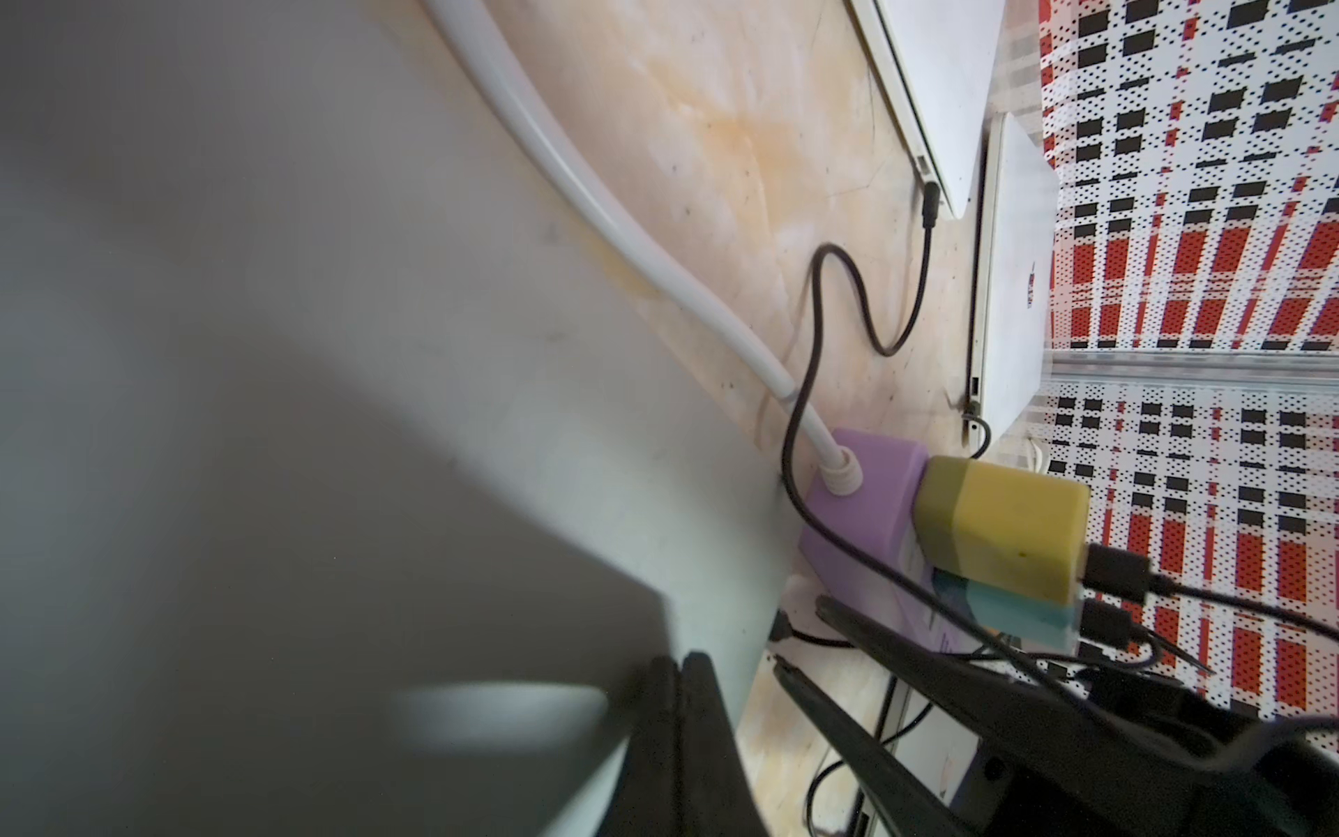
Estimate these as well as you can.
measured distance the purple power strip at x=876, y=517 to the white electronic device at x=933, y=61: 16.6 cm
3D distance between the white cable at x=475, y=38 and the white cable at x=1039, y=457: 79.3 cm
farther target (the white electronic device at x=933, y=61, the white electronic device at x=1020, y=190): The white electronic device at x=1020, y=190
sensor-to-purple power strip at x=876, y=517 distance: 15.5 cm
